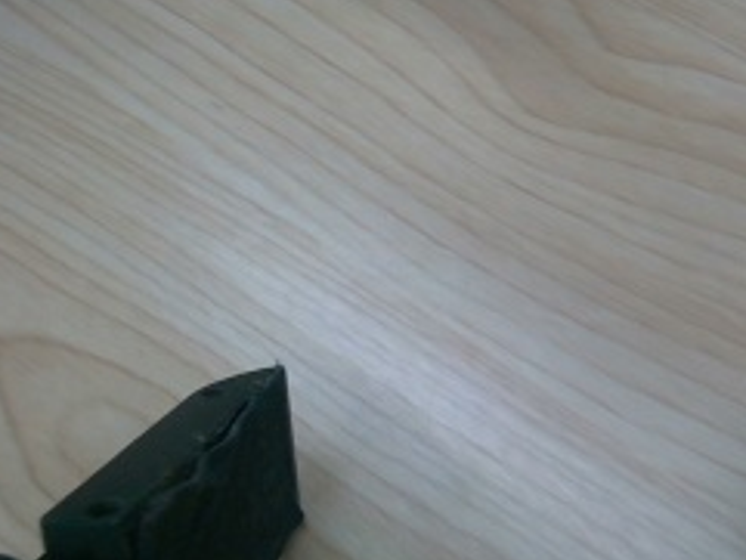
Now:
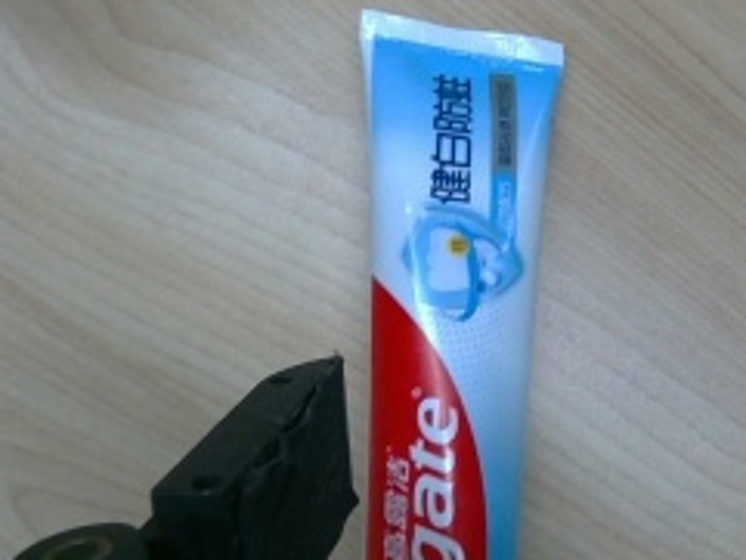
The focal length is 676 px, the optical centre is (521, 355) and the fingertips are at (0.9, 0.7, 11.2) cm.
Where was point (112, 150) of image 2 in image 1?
[608, 172]
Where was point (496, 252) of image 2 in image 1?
out of view
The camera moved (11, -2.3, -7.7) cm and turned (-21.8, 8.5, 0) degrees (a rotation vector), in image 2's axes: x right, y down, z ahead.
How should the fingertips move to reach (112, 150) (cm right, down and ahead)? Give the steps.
Same point in image 1: (608, 172)
Lens distortion: small
With the camera's turn undone = (608, 172) rotated by (21.8, -8.5, 0) degrees = (513, -150)
Shift in x = 513 - 112 = 401 px
Pixels from centre = 513 - 521 = -8 px
Depth = (focal length * move right - pixels from centre * move ahead) / shift = (676 * 11 - (-8) * (-7.7)) / 401 = (7436 - 61.6) / 401 = 7374.4 / 401 = 18.4 cm
Right of the camera ~ -11.3 cm
Down from the camera ~ -5.7 cm
Offset = (right, down, depth) - fingertips = (-11.3, -5.7, 18.4) - (0.9, 0.7, 11.2) = (-12.2, -6.4, 7.2) cm
If I closed now, would that point be between the fingertips? no
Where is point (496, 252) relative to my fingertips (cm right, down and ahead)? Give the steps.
Same point in image 1: out of view, so can't triangulate
Estimated depth ~ 17.3 cm
Right of the camera = (x - centre x) * depth / focal length = (496 - 521) * 17.3 / 676 = -0.6 cm
Down from the camera = (y - centre y) * depth / focal length = (252 - 355) * 17.3 / 676 = -2.6 cm
Offset = (right, down, depth) - fingertips = (-0.6, -2.6, 17.3) - (0.9, 0.7, 11.2) = (-1.5, -3.3, 6.1) cm
If I closed now, would that point be between the fingertips? no
